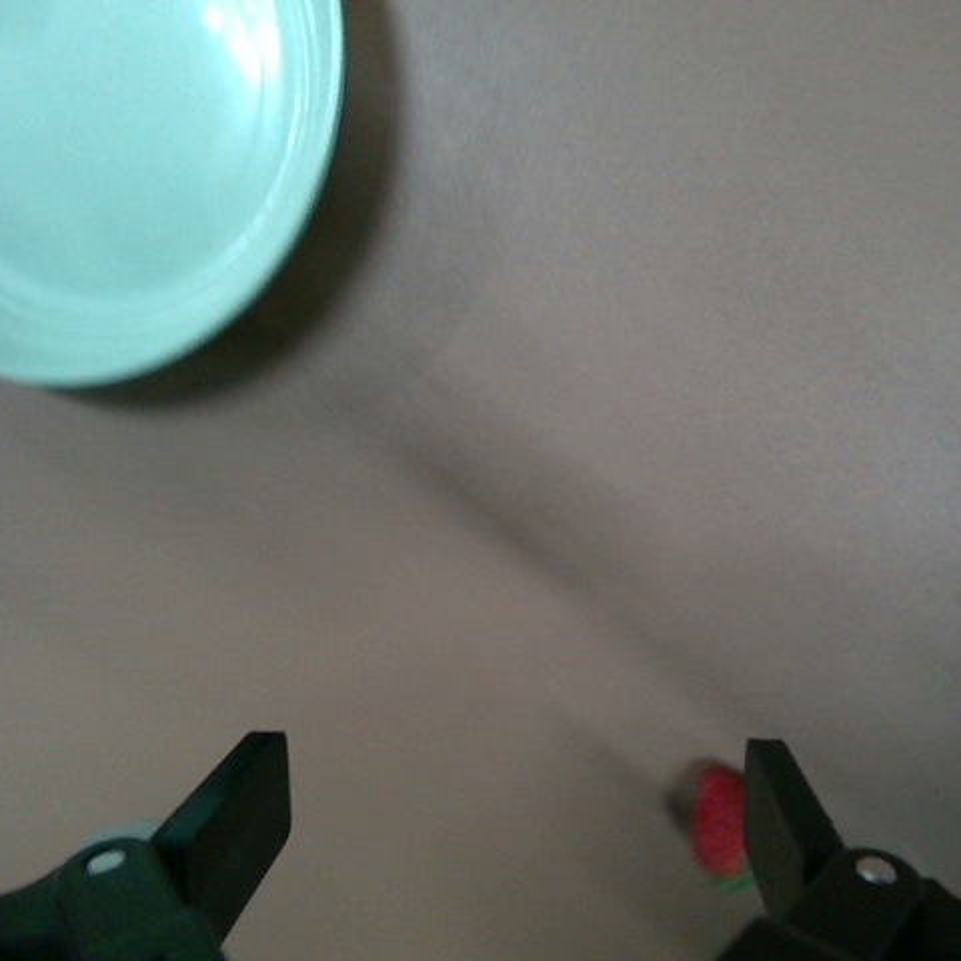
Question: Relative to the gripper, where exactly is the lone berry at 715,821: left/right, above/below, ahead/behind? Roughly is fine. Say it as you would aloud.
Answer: sixty millimetres right, then fifty-six millimetres down, then eighty-eight millimetres forward

